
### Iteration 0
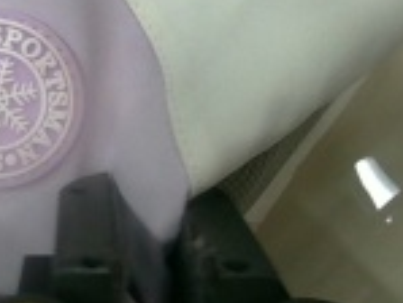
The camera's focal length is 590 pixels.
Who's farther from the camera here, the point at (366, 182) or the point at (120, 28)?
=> My answer is the point at (366, 182).
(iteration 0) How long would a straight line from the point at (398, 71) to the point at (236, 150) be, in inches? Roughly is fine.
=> It's about 4 inches.
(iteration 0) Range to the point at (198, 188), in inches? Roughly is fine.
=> The depth is 3 inches.

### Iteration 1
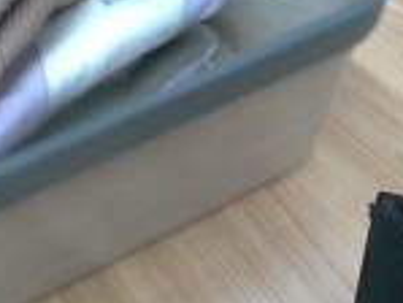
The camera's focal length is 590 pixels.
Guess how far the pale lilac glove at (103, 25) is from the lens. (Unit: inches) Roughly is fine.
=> The pale lilac glove at (103, 25) sits about 8 inches away.
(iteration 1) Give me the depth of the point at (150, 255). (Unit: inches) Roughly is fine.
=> I'd say 9 inches.
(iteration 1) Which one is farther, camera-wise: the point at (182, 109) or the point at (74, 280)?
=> The point at (74, 280), by depth.
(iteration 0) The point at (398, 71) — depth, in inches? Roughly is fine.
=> Depth: 7 inches.
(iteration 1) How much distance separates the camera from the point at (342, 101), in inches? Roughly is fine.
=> The point at (342, 101) sits about 12 inches away.
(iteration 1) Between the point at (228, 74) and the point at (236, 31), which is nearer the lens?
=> The point at (228, 74), it seems.
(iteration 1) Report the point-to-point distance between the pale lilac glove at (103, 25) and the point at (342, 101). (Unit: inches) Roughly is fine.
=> Looks like 5 inches.
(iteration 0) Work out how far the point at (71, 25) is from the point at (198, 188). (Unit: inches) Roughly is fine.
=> Estimated: 1 inch.
